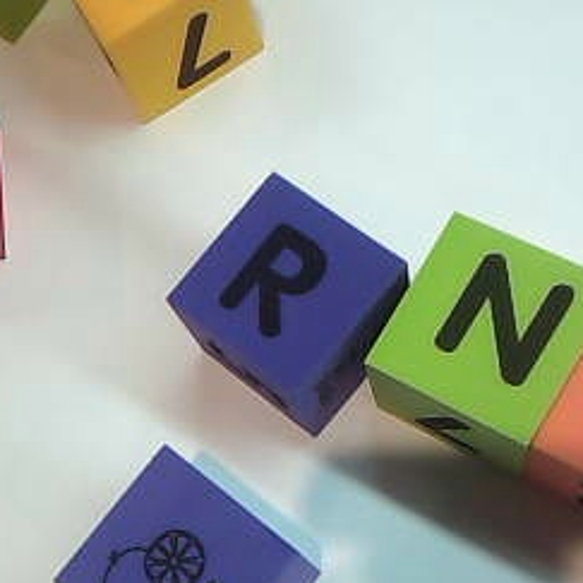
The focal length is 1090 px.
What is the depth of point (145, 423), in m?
0.381
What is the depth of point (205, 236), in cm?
39.1
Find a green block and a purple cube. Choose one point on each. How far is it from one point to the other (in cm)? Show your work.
Green block: at (478, 351), depth: about 30.5 cm
Purple cube: at (291, 296), depth: about 32.3 cm
Offset across the image: about 5.3 cm
Depth offset = 32.3 - 30.5 = 1.8 cm
Distance = sqrt(offset across the image^2 + depth offset^2) = sqrt(5.3^2 + 1.8^2) = 5.6 cm
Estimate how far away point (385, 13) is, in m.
0.395
